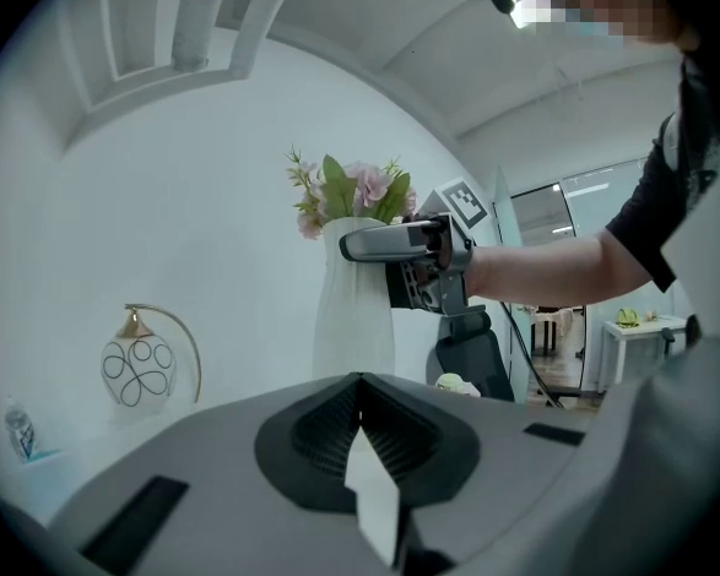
Tell me how far into the scene the point at x=271, y=332 sits, measured from the camera. Answer in cm. A rough figure will do.

It's about 43 centimetres away.

Work out how far the point at x=505, y=325 is from the camera's viewpoint. Answer in cm. A rough figure will do.

Somewhere near 183 centimetres.

Looking at this photo, what's the depth of the point at x=421, y=194 in cm? A rough figure will do.

93 centimetres, roughly.

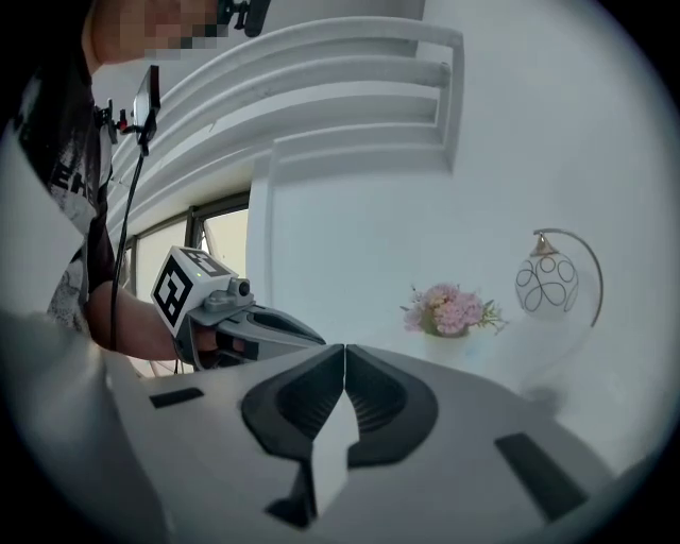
Tell me how far into the scene the point at x=324, y=324 sits, measured from the camera. Answer in cm. A rough figure will do.

It's about 69 centimetres away.

Work out how far the point at x=321, y=179 is from the camera's viewpoint. Answer in cm. A rough figure will do.

Somewhere near 72 centimetres.

Looking at this photo, what's the depth of the point at x=231, y=306 in cm? A rough figure will do.

16 centimetres, roughly.

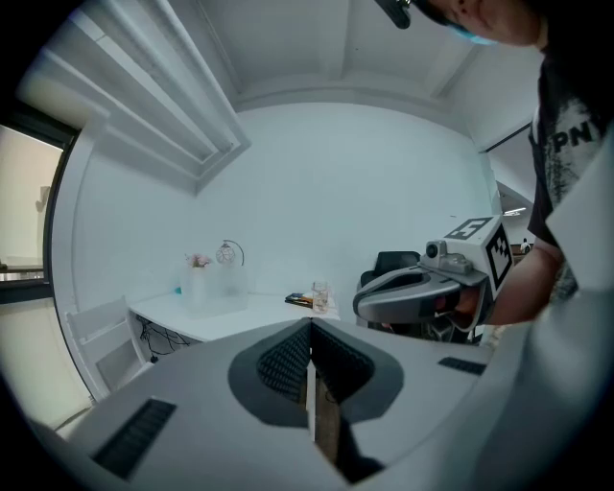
Tell me how far into the scene the point at x=207, y=255 sits, measured from the camera. Answer in cm. A rough figure will do.

It's about 106 centimetres away.

Work out how far the point at x=194, y=229 is from the camera's viewpoint. Answer in cm. A rough figure will do.

Somewhere near 107 centimetres.

Looking at this photo, what's the depth of the point at x=375, y=210 in cm? A rough figure will do.

99 centimetres, roughly.

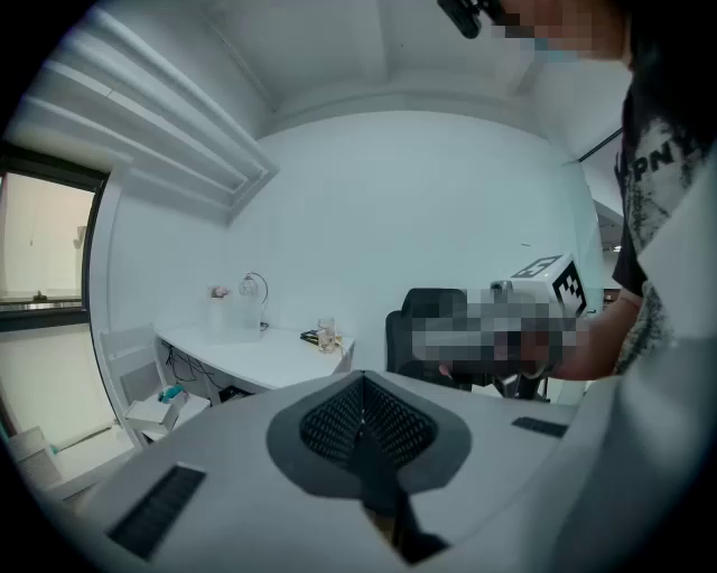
Tell me how far into the scene the point at x=336, y=345 sits, measured from the camera. Answer in cm. A rough figure will do.

It's about 88 centimetres away.

Work out how far the point at x=428, y=155 is from the camera's viewpoint. Answer in cm. A rough figure will do.

Somewhere near 93 centimetres.

Looking at this photo, what's the depth of the point at x=486, y=214 in cm? A rough figure will do.

87 centimetres, roughly.

